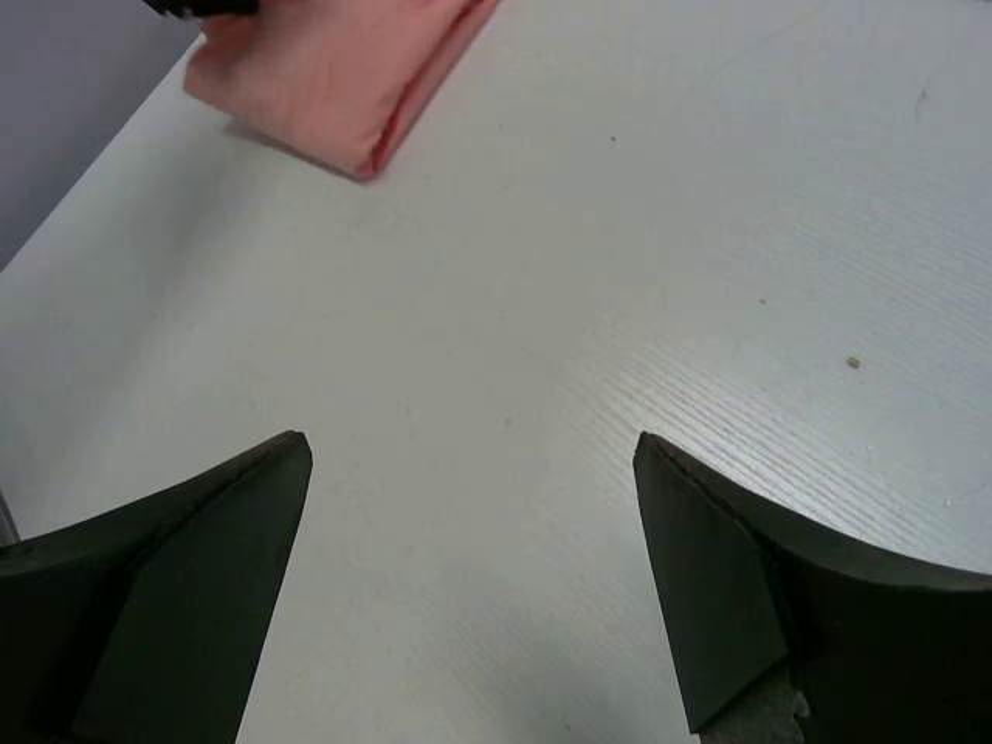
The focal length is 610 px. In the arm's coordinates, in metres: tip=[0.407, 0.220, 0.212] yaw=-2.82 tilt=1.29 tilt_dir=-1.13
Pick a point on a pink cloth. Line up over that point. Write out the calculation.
Pink cloth: pixel (335, 78)
Spot straight below the gripper: (622, 543)
Offset right in the image ~ -0.193 m
Offset up in the image ~ 0.357 m
Image right, in the arm's axes = (cos(yaw), sin(yaw)) = (cos(-2.82), sin(-2.82)) = (-0.949, -0.316)
Image up, in the arm's axes = (-sin(yaw), cos(yaw)) = (0.316, -0.949)
Move = offset right * image right + offset up * image up = -0.193 * (-0.949, -0.316) + 0.357 * (0.316, -0.949) = (0.296, -0.278) m
Goal = tip + move = (0.407, 0.220) + (0.296, -0.278) = (0.703, -0.058) m
Distance to move = sqrt(0.296**2 + (-0.278)**2) = 0.406 m
Already lined up (within 0.02 m)? 0.406 >= 0.02, so no
